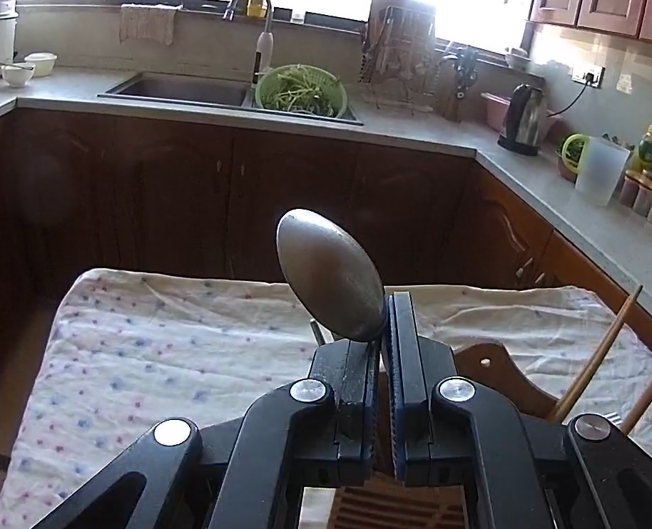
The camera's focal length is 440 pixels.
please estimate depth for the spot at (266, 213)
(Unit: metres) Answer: 1.29
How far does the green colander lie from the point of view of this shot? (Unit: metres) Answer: 1.36
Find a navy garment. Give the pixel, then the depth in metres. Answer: Navy garment not found
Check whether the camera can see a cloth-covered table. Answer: Yes
